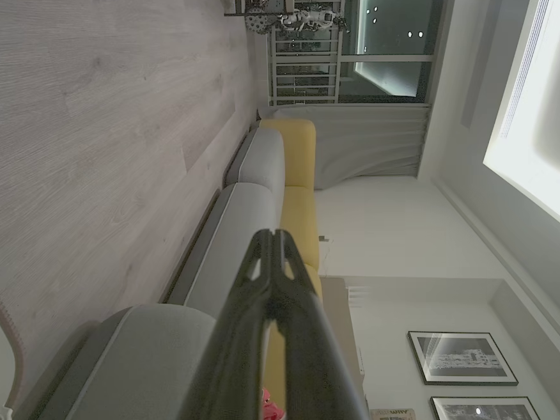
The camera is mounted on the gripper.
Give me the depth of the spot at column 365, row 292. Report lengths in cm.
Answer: 264.7 centimetres from the camera.
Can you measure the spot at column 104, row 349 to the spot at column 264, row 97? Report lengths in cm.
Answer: Close to 365.8 centimetres.
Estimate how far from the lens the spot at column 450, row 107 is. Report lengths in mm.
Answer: Estimated at 3692 millimetres.
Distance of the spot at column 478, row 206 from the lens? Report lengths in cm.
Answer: Approximately 331.3 centimetres.
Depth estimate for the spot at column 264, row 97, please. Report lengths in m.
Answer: 3.864 metres from the camera.
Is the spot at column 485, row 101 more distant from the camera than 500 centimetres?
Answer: No.
